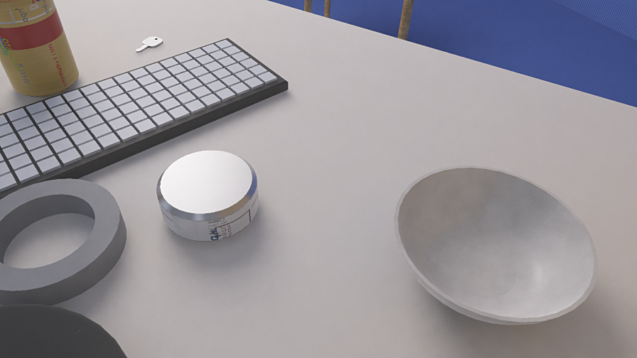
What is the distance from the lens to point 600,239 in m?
0.427

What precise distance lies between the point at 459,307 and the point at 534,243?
123 millimetres

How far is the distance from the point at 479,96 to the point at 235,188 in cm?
33.4

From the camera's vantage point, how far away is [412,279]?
0.390m

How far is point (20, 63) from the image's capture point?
0.511 meters

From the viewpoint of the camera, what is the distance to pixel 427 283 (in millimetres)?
332

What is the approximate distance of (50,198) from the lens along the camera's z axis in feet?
1.349

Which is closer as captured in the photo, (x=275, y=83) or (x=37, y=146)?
(x=37, y=146)

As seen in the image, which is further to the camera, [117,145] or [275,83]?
[275,83]

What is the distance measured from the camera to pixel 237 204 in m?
0.395

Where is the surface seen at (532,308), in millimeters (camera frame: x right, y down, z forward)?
(158, 96, 357)

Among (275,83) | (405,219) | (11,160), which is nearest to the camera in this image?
(405,219)

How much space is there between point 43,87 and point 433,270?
45.8cm

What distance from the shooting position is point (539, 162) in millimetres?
499

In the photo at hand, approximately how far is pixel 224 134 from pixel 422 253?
9.59 inches

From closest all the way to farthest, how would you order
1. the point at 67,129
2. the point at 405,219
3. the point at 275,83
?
the point at 405,219
the point at 67,129
the point at 275,83

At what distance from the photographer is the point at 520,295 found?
0.377m

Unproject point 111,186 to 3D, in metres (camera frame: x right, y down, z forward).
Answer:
(-0.194, 0.007, 0.452)

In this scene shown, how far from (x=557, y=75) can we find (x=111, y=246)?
7.296ft

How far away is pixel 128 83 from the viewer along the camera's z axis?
544 mm

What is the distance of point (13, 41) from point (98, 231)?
0.253m

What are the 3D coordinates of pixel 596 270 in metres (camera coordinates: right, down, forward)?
(0.198, 0.066, 0.345)

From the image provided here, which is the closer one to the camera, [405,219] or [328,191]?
[405,219]
